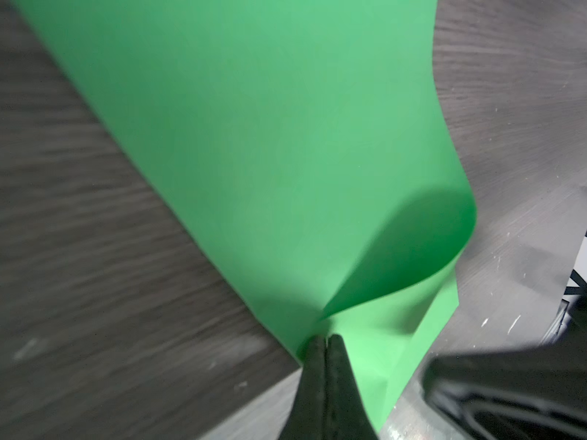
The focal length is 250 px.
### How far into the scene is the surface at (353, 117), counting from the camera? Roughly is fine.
The depth of the surface at (353, 117) is 3 inches.

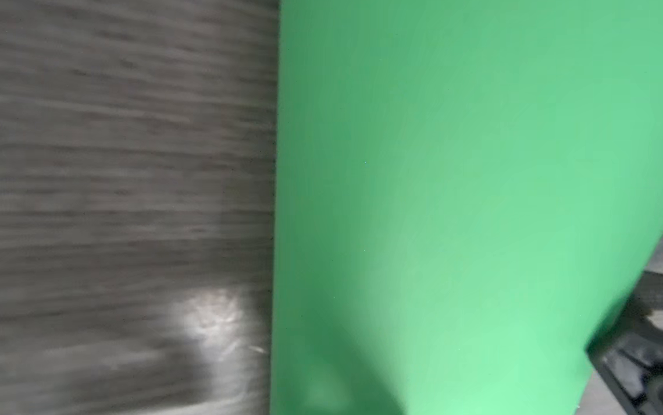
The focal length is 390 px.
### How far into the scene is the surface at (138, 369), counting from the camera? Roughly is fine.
The depth of the surface at (138, 369) is 3 inches.

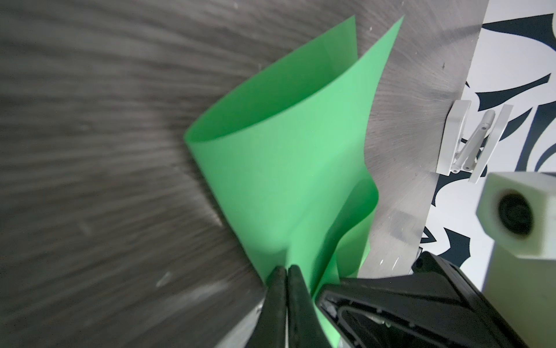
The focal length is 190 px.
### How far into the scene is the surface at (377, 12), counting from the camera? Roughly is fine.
The depth of the surface at (377, 12) is 4 inches.

